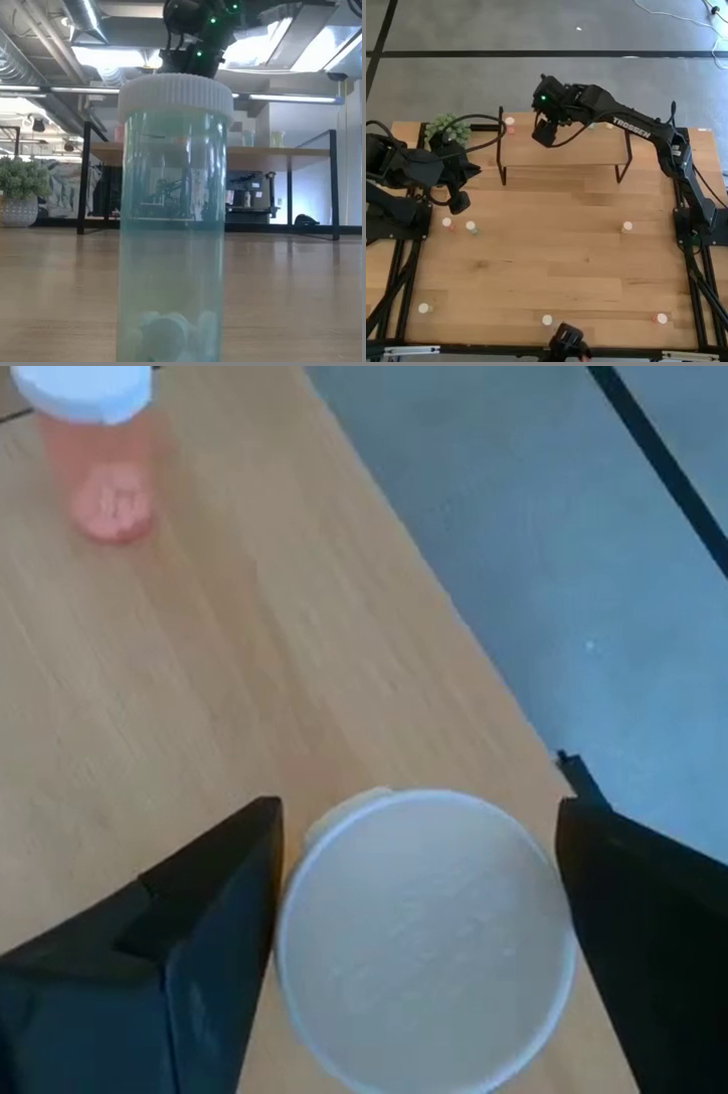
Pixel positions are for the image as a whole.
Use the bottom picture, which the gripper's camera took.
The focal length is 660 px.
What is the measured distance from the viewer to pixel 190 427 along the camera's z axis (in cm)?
18.8

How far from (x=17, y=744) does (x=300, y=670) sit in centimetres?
7.3

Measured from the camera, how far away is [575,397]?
1454 millimetres

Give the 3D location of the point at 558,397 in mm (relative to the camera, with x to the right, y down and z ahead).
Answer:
(429, -731, 1443)

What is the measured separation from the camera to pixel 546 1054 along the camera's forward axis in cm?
17.0

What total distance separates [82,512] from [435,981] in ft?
0.473

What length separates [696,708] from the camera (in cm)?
134.5

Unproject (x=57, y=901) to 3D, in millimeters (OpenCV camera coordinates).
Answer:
(-72, 40, 153)

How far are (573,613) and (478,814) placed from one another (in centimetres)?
131.3

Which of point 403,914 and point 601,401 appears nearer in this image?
point 403,914

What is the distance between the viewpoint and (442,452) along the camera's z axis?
1339 millimetres

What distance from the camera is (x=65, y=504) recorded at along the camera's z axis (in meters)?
0.173

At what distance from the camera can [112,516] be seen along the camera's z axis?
6.62 inches

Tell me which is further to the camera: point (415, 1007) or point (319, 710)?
point (319, 710)

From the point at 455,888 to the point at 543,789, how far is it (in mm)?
96

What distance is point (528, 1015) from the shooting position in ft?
0.318

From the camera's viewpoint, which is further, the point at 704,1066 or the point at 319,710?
the point at 319,710
